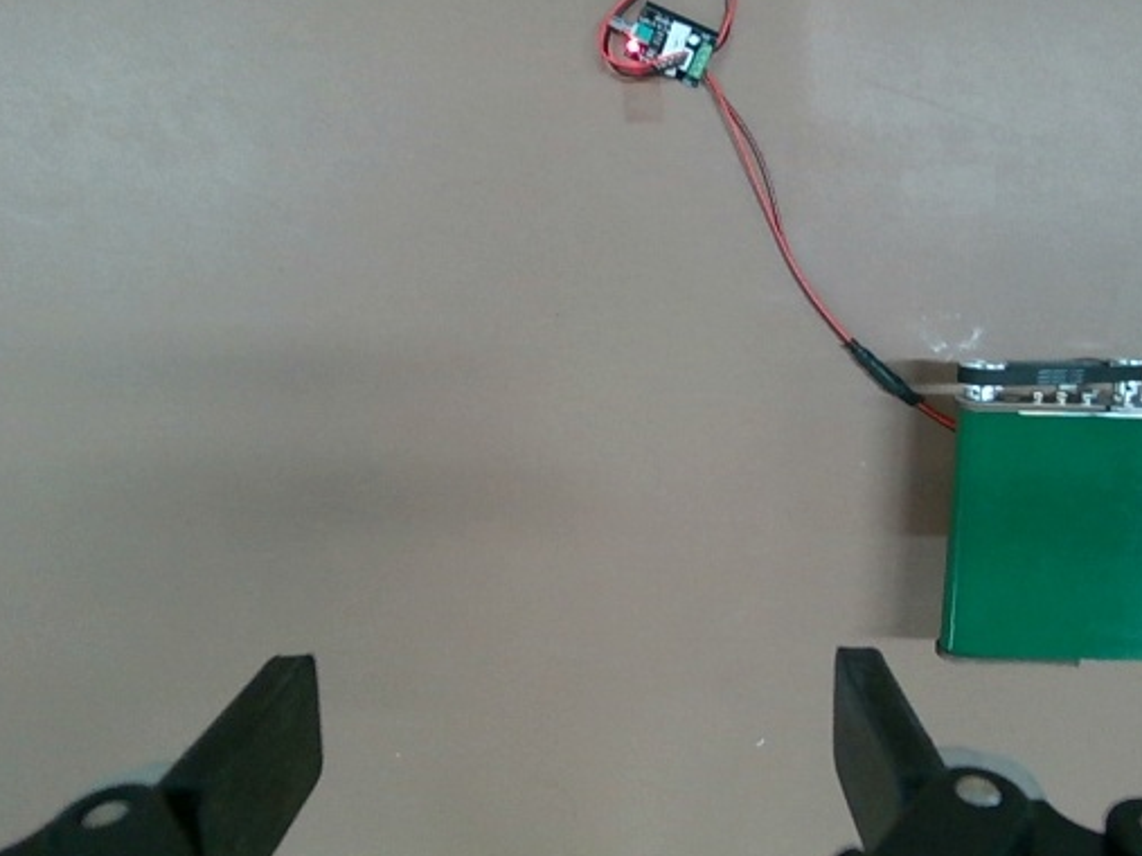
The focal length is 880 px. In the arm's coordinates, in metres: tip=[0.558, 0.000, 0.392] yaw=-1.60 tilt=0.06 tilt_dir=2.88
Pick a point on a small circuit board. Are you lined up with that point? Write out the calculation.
Small circuit board: pixel (667, 37)
Going straight down, the gripper lands at: (630, 347)
Error right in the picture ~ 0.027 m
Error up in the picture ~ 0.191 m
Picture right, in the arm's axes = (cos(yaw), sin(yaw)) = (cos(-1.60), sin(-1.60)) = (-0.029, -1.000)
Picture up, in the arm's axes = (-sin(yaw), cos(yaw)) = (1.000, -0.029)
Move = error right * picture right + error up * picture up = 0.027 * (-0.029, -1.000) + 0.191 * (1.000, -0.029) = (0.190, -0.033) m
New position = tip + move = (0.558, 0.000) + (0.190, -0.033) = (0.748, -0.033) m
Distance to move = sqrt(0.190**2 + (-0.033)**2) = 0.193 m
Lined up (within 0.02 m)? 0.193 >= 0.02, so no
